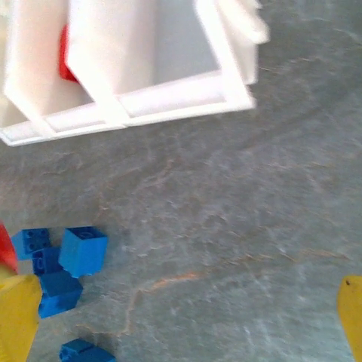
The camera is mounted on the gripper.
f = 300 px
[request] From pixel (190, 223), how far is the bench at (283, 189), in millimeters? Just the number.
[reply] 82
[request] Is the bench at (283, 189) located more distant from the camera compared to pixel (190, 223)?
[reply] no
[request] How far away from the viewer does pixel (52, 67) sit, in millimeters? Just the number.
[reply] 330
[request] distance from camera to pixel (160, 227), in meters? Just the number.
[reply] 0.262
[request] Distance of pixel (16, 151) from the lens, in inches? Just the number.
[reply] 18.3
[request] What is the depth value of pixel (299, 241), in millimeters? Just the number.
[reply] 185
